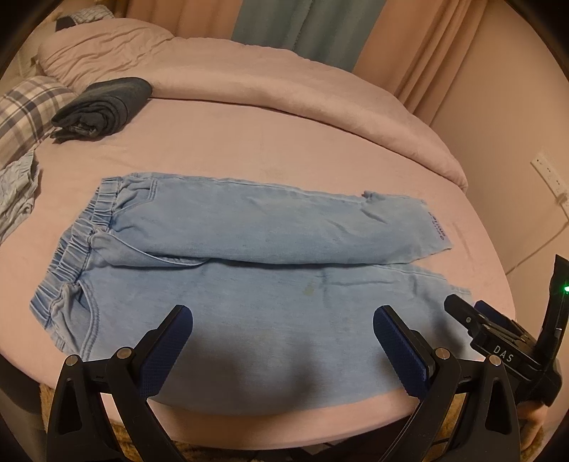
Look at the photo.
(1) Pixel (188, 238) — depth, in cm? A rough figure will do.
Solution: About 22 centimeters
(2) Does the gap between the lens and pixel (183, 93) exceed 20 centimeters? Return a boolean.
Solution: True
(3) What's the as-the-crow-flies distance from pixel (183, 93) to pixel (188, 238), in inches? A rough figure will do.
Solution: About 19 inches
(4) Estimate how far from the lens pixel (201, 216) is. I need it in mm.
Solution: About 251 millimeters
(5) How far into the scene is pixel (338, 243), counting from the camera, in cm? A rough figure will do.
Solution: About 26 centimeters
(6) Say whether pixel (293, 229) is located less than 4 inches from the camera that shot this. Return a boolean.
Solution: False
